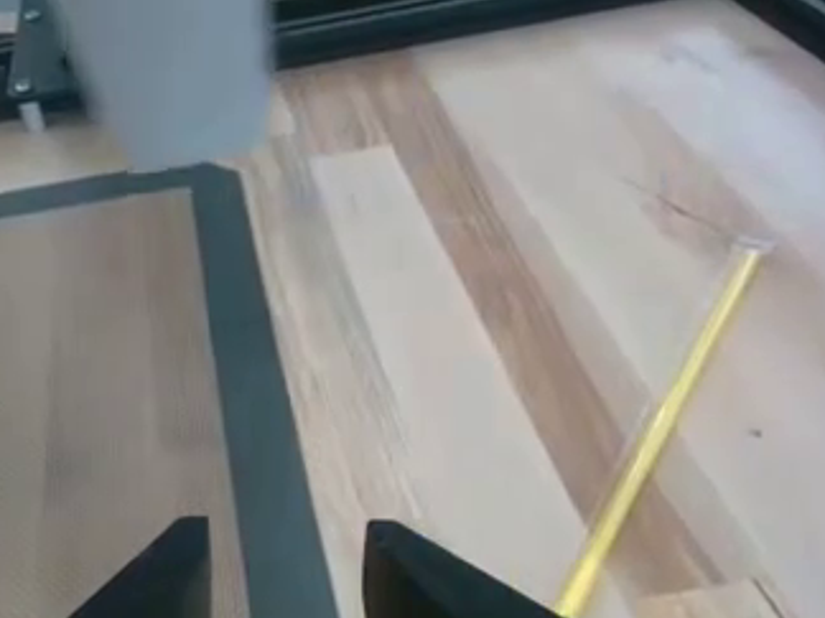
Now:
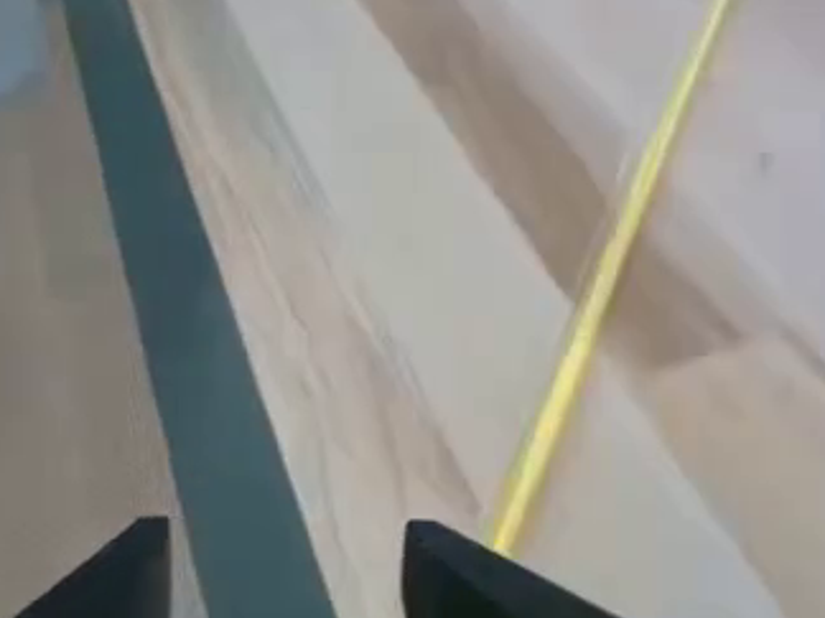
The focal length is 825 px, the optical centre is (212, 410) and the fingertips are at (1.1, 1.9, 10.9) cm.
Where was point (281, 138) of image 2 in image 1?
[363, 347]
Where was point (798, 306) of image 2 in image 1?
[769, 560]
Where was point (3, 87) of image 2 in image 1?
[134, 260]
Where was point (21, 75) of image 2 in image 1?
[150, 251]
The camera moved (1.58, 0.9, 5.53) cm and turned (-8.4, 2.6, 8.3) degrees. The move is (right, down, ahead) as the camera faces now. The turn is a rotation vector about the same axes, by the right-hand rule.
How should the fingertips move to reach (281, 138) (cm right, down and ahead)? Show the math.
Same point in image 1: (363, 347)
Lens distortion: small
Corrected for the turn = (363, 347) rotated by (8.4, -2.6, -8.3) degrees = (308, 205)
Disparity in y = 205 - 138 = 67 px
Pixels from centre = 205 - 410 = -205 px
Depth = (focal length × move down - pixels from centre × move ahead) / disparity = (825 × 0.9 - (-205) × 5.53) / 67 = (742.5 - (-1133.65)) / 67 = 1876.15 / 67 = 28.0 cm
Right of the camera = (x - centre x) × depth / focal length = (281 - 212) × 28.0 / 825 = 2.3 cm
Down from the camera = (y - centre y) × depth / focal length = (138 - 410) × 28.0 / 825 = -9.2 cm
From the fingertips = (right, down, depth) - fingertips = (2.3, -9.2, 28.0) - (1.1, 1.9, 10.9) = (1.2, -11.1, 17.1) cm
Between the fingers? no
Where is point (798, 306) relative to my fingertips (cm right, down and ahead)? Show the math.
Same point in image 1: (769, 560)
Lens distortion: small
Corrected for the turn = (769, 560) rotated by (8.4, -2.6, -8.3) degrees = (718, 359)
Disparity in x = 718 - 798 = -80 px
Pixels from centre = 718 - 212 = 506 px
Depth = (focal length × move right - pixels from centre × move ahead) / disparity = (825 × 1.58 - 506 × 5.53) / (-80) = (1303.5 - 2798.18) / (-80) = -1494.68 / (-80) = 18.7 cm
Right of the camera = (x - centre x) × depth / focal length = (798 - 212) × 18.7 / 825 = 13.3 cm
Down from the camera = (y - centre y) × depth / focal length = (306 - 410) × 18.7 / 825 = -2.4 cm
From the fingertips = (right, down, depth) - fingertips = (13.3, -2.4, 18.7) - (1.1, 1.9, 10.9) = (12.2, -4.3, 7.8) cm
Between the fingers? no
